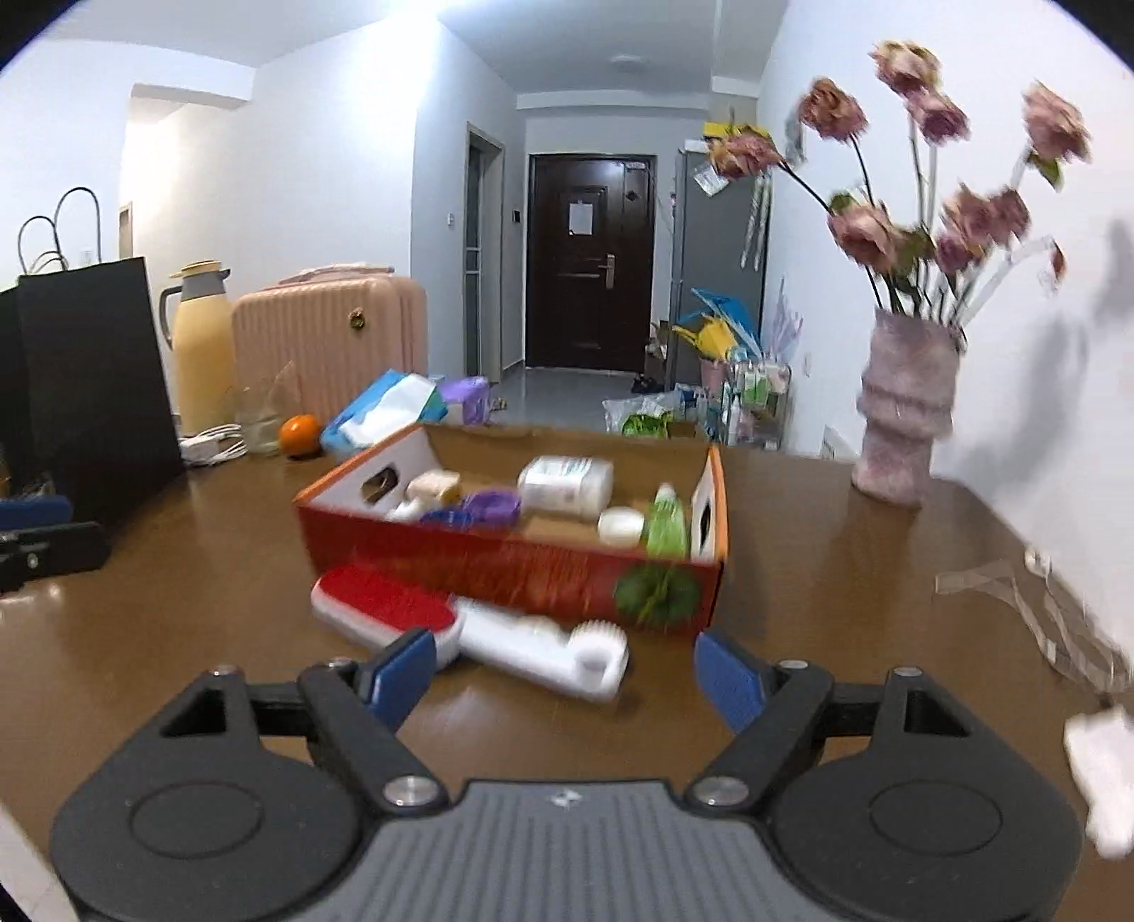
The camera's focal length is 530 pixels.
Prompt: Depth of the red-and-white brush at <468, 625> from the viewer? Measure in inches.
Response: ~12.9 in

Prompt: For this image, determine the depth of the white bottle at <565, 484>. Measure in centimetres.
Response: ~49.9 cm

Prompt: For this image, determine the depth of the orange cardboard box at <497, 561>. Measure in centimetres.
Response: ~35.5 cm

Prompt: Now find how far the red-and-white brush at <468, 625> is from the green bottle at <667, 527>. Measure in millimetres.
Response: ~208 mm

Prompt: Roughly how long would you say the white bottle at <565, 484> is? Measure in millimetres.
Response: ~91 mm

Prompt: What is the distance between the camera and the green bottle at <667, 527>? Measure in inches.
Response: ~18.1 in

